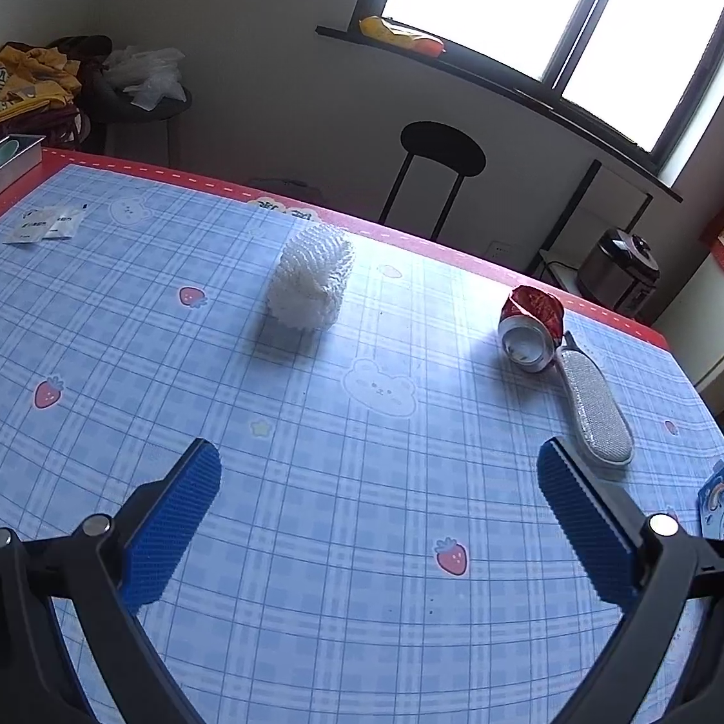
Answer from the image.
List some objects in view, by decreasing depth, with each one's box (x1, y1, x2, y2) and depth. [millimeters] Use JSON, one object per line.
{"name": "rice cooker", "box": [576, 228, 660, 317], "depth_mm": 1134}
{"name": "black stool", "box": [378, 121, 486, 241], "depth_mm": 979}
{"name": "white plastic bag", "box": [104, 46, 186, 110], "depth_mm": 674}
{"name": "black stool", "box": [76, 70, 193, 167], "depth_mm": 629}
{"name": "crushed red can", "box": [498, 286, 564, 373], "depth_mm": 378}
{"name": "white small packet", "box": [44, 204, 88, 239], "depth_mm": 327}

